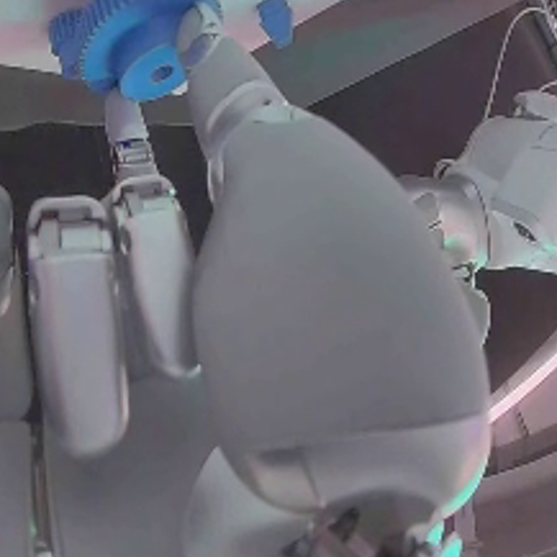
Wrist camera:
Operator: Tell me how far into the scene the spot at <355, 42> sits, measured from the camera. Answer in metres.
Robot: About 0.36 m.
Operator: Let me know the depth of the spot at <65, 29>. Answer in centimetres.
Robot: Approximately 11 cm.
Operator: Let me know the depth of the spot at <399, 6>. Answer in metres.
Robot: That's 0.29 m.
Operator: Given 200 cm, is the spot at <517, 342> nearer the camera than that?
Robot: Yes.
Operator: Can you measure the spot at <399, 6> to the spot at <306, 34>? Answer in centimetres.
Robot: Best guess: 10 cm.
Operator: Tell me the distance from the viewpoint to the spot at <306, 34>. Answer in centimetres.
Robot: Approximately 27 cm.
